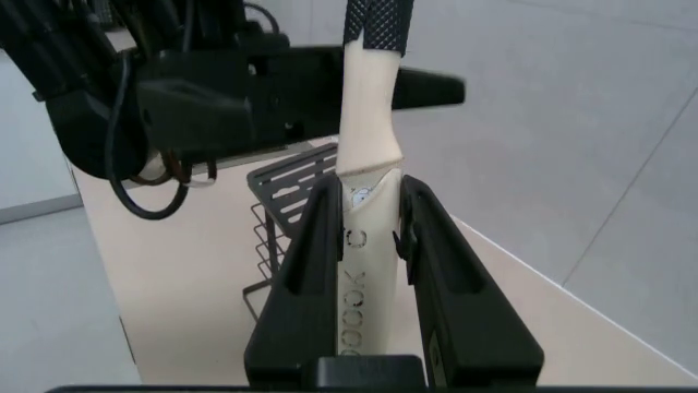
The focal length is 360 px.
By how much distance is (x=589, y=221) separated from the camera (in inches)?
18.72

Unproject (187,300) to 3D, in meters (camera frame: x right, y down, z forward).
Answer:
(-0.200, 0.131, 0.446)

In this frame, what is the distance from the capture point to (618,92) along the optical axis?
0.408 metres

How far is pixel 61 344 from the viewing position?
117.1 cm

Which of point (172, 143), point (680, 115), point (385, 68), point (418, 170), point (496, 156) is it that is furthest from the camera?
point (418, 170)

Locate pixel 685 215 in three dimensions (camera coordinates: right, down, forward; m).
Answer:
(0.374, 0.021, 0.386)

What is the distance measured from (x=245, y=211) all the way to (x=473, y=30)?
0.465m

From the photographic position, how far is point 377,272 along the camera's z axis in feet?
0.389

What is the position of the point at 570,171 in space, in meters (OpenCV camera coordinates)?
(0.306, -0.033, 0.478)

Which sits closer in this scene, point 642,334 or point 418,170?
point 642,334

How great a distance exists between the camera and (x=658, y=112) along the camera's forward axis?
0.383 metres

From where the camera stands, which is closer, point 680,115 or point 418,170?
point 680,115

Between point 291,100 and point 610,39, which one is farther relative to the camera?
point 610,39

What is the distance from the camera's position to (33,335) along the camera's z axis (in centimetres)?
119.7

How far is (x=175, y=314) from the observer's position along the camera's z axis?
1.407 ft

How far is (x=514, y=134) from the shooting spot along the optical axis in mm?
535

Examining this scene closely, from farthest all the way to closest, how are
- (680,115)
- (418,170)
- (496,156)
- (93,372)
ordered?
(93,372), (418,170), (496,156), (680,115)

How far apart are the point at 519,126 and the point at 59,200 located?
6.236ft

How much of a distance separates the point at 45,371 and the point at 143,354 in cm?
108.7

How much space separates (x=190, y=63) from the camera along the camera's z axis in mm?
141

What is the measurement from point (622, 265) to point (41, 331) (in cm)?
162.6

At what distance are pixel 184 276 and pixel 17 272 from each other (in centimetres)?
142.3

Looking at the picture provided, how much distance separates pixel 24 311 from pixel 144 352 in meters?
1.296
